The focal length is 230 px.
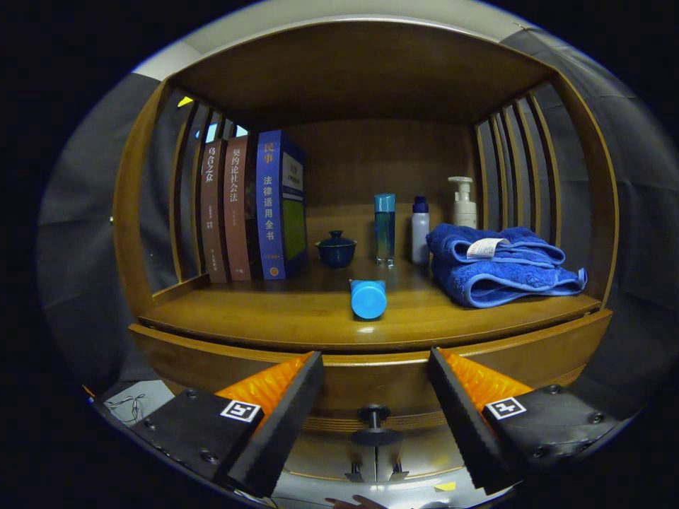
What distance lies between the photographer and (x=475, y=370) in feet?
0.306

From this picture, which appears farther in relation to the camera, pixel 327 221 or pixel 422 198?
pixel 327 221

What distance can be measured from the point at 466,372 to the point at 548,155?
36.5cm

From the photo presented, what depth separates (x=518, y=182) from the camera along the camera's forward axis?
30.3cm

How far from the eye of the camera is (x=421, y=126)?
444 millimetres

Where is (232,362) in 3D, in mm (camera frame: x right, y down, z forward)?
(-86, 91, 145)

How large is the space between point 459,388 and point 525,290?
0.181m

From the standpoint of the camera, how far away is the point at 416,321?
0.189m

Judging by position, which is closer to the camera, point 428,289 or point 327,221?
point 428,289

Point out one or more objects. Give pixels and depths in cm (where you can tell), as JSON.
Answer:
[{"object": "drawer", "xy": [375, 378], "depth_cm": 13.4}, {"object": "tube", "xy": [369, 299], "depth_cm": 20.1}, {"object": "knob", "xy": [373, 413]}, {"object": "countertop", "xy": [270, 310], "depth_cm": 23.7}]

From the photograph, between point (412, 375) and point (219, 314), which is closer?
point (412, 375)

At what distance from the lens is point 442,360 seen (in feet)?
0.367

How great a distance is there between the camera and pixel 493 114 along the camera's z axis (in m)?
0.323

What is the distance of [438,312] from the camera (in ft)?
0.657

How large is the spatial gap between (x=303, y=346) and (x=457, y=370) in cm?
11.4

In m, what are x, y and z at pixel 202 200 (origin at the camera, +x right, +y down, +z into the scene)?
(-0.235, -0.105, 0.333)

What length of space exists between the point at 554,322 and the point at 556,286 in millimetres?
77

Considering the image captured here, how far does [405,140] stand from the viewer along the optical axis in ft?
1.495
